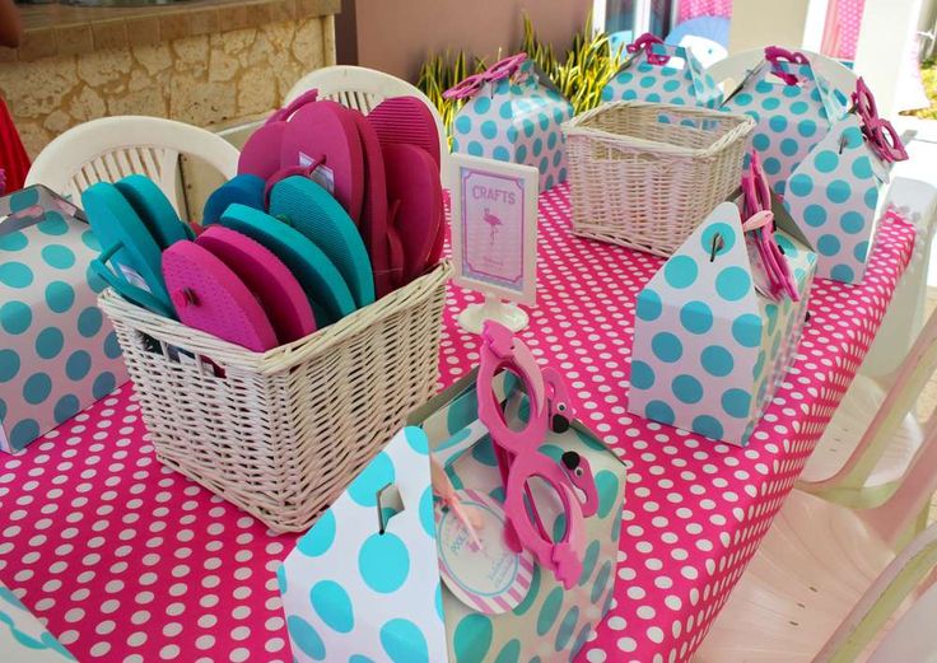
* **the wicker basket at (283, 400) end-to-end length:** 0.30 metres
* **estimated depth of the teal flip flop at (297, 261):** 1.32 metres
